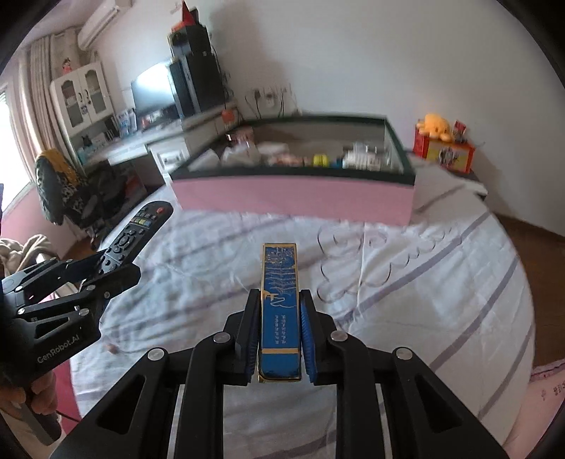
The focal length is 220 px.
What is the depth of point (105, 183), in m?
1.474
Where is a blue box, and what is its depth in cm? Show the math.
Pixel: (279, 311)
Opposite edges: (261, 311), (299, 312)
Span in pixels = √((299 - 261)² + (312 - 311)²) = 38 px
Actual span ≈ 1.8 cm
Distance from the camera = focal length × actual span / span in pixels = 220 × 1.8 / 38 = 10.4 cm
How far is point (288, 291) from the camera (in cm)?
10.6
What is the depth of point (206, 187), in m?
0.235
